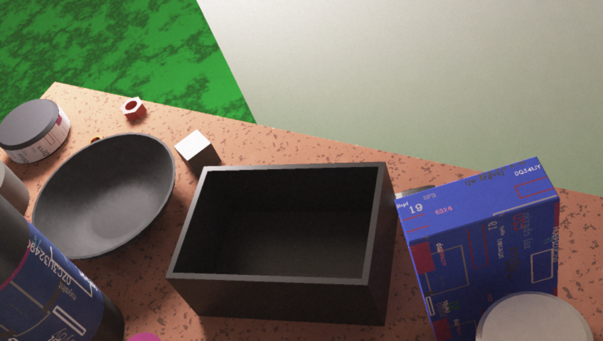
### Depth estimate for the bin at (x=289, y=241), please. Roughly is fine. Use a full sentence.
The camera is separated from the bin at (x=289, y=241) by 63 centimeters.

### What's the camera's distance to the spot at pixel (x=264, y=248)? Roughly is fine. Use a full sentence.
As far as I can tell, the spot at pixel (x=264, y=248) is 63 centimeters from the camera.

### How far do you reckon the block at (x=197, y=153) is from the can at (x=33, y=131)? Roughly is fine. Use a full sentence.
distance from the block at (x=197, y=153) to the can at (x=33, y=131) is roughly 24 centimeters

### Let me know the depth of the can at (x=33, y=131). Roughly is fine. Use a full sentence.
From the viewpoint of this photo, the can at (x=33, y=131) is 79 centimeters away.

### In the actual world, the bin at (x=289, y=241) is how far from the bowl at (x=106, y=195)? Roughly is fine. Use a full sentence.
The estimated distance from the bowl at (x=106, y=195) to the bin at (x=289, y=241) is 24 centimeters.

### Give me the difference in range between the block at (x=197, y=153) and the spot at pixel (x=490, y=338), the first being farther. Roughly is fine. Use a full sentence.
The block at (x=197, y=153) is more remote from the camera than the spot at pixel (x=490, y=338) by 30 centimeters.

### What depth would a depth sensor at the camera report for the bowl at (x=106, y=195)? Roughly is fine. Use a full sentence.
From where the picture was taken, the bowl at (x=106, y=195) is about 73 centimeters away.

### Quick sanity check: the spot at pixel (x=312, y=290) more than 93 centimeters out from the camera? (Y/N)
N

